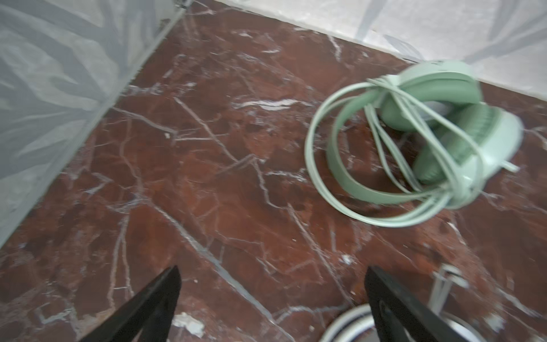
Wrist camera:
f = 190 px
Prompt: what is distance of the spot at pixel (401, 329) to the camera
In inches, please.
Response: Roughly 2.7 in.

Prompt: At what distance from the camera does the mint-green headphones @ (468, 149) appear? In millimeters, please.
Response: Roughly 191 mm.

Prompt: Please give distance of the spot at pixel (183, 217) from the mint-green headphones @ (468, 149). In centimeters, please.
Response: Roughly 31.5 cm.

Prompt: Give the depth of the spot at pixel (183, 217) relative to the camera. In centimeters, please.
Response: Roughly 23.3 cm.

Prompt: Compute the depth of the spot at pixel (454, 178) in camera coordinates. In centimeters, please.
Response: Roughly 19.4 cm.

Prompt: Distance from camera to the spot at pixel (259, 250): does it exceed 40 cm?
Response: No.

